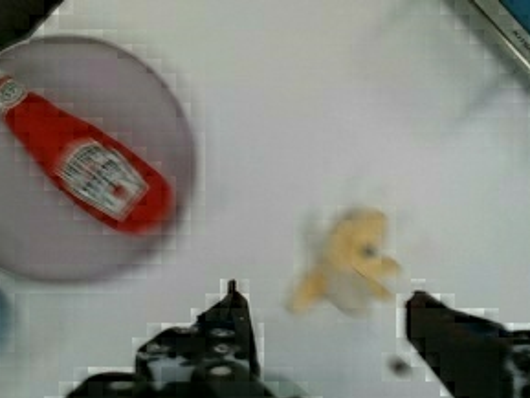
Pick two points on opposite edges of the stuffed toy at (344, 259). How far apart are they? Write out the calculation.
Physical size ≈ 9.6 cm
Endpoints: (343, 310), (346, 215)
Size in pixels = √((346 − 343)² + (310 − 215)²) = 95 px
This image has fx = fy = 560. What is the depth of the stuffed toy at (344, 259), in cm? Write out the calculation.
Distance from the camera = focal length × physical size / size in pixels = 560 × 9.6 / 95 = 56.6 cm
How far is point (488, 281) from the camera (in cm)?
56.8
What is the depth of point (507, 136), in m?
0.567
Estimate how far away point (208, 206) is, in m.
0.567
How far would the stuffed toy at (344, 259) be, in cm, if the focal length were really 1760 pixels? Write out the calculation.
Distance from the camera = focal length × physical size / size in pixels = 1760 × 9.6 / 95 = 177.9 cm
